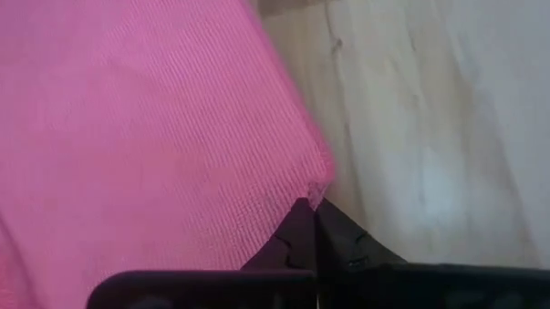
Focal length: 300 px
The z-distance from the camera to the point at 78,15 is 0.161 m.
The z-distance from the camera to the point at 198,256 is 0.127 m.
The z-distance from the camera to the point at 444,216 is 0.108 m.
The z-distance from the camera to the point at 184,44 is 0.145 m.
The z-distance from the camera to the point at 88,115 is 0.151 m.
